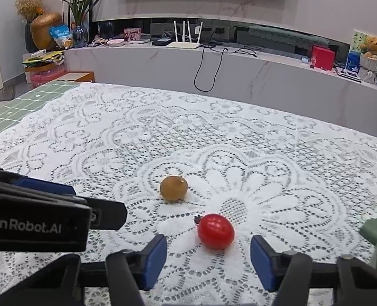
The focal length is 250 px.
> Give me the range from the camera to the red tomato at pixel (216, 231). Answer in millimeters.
202 mm
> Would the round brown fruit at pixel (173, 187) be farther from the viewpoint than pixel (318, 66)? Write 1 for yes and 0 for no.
0
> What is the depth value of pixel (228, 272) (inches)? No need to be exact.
8 in
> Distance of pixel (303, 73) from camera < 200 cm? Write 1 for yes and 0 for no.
1
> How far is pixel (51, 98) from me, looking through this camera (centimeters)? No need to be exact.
55 cm
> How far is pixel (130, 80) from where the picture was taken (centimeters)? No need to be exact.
176 cm
